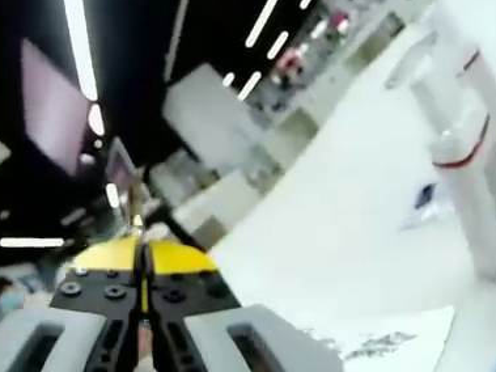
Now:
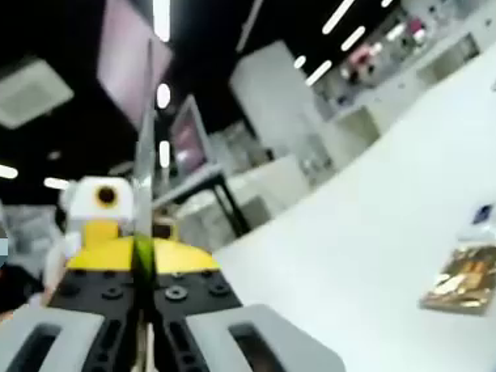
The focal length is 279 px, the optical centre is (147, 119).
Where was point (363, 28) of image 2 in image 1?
[286, 33]
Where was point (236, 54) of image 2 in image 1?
[163, 85]
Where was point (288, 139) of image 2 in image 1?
[230, 156]
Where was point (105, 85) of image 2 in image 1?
[36, 142]
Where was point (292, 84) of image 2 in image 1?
[225, 102]
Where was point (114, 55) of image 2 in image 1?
[38, 110]
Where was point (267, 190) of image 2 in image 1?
[218, 209]
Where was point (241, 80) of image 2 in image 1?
[173, 109]
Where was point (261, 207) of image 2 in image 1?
[214, 227]
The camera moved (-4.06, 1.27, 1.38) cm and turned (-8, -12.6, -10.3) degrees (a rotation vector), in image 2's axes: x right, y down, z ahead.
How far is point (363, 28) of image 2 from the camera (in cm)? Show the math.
Same point in image 1: (286, 33)
Lens distortion: too large to triangulate
Depth by eye ≈ 340.4 cm
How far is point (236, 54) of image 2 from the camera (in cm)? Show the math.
Same point in image 1: (163, 85)
Lens distortion: too large to triangulate
Depth by eye ≈ 461.5 cm
